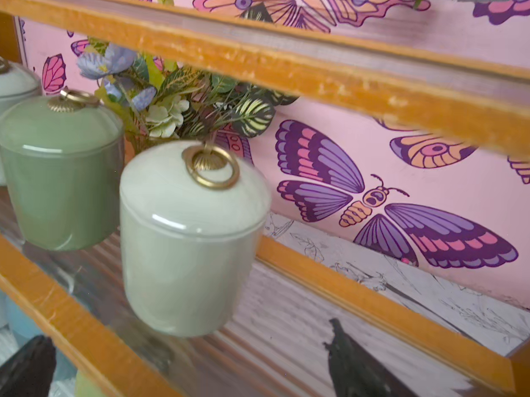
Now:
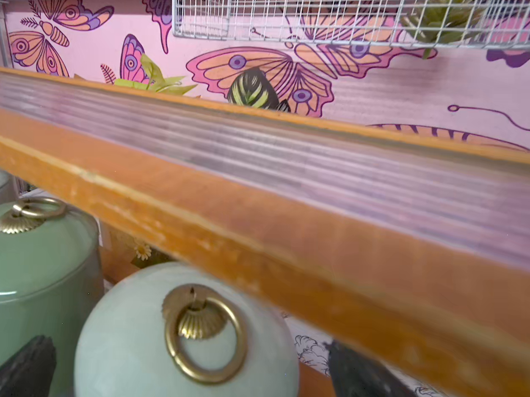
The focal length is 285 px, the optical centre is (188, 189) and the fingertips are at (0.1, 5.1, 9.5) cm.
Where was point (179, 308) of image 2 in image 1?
[194, 152]
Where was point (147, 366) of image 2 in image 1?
[173, 182]
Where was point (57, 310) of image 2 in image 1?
[93, 174]
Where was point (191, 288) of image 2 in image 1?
[203, 143]
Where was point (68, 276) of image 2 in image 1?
[103, 148]
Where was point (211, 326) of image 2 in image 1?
[216, 164]
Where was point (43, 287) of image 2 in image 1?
[88, 150]
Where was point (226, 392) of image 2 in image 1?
[225, 194]
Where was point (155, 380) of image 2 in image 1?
[180, 186]
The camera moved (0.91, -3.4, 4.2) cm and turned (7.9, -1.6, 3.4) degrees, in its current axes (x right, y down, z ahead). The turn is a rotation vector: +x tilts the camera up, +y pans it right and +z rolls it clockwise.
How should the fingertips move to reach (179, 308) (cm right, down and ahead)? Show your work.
Same point in image 1: (194, 152)
Lens distortion: small, but non-square pixels can throw off triangulation
Depth ~ 9.2 cm
Right of the camera ~ -0.3 cm
Down from the camera ~ 3.6 cm
Offset = (right, down, depth) - fingertips = (-0.3, 3.6, 9.2) - (0.1, 5.1, 9.5) = (-0.4, -1.5, -0.3) cm
Would closing now pinch that exact spot? maybe
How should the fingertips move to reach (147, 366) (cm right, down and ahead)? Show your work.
Same point in image 1: (173, 182)
Lens distortion: small
With the camera's turn undone = (173, 182) rotated by (-7.9, 1.6, -3.4) degrees = (182, 222)
Parallax in y = 222 - 366 = -144 px
Pixels from centre = 222 - 189 = 33 px
Depth = (focal length * move down - pixels from centre * move ahead) / parallax = (285 * (-3.4) - 33 * 4.2) / (-144) = (-969 - 138.6) / (-144) = -1107.6 / (-144) = 7.7 cm
Right of the camera ~ -1.1 cm
Down from the camera ~ 4.5 cm
Offset = (right, down, depth) - fingertips = (-1.1, 4.5, 7.7) - (0.1, 5.1, 9.5) = (-1.2, -0.6, -1.8) cm
Would closing now pinch that exact spot? maybe
